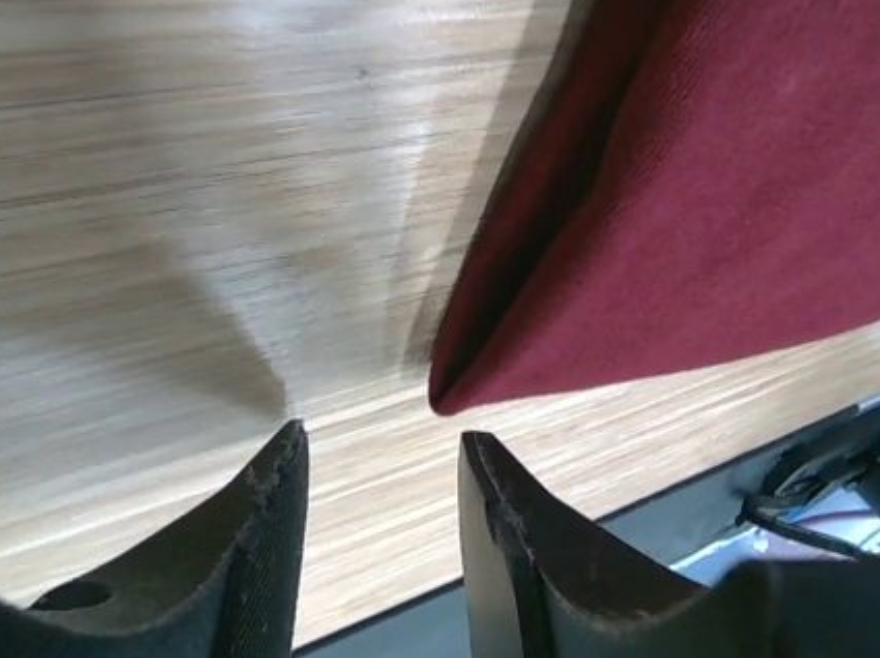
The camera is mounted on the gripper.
The maroon cloth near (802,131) sits 6 inches from the camera.
To grasp the maroon cloth, the jaws have to slide right.
